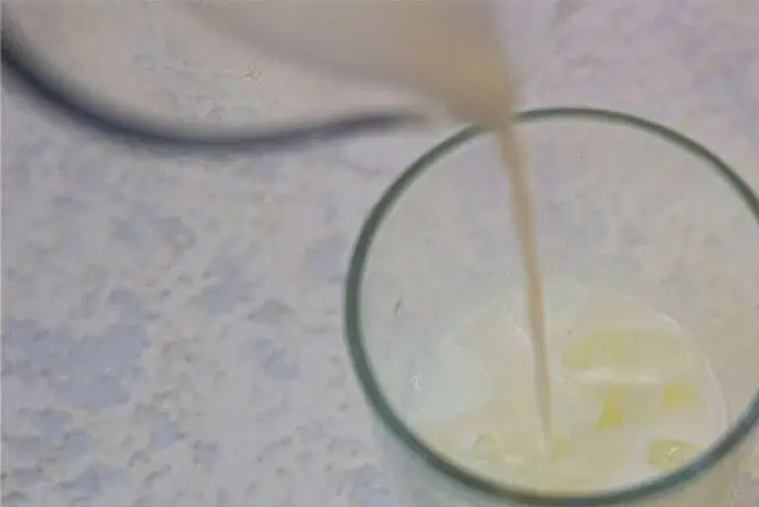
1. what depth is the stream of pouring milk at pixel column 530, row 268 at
Roughly 0.40 metres.
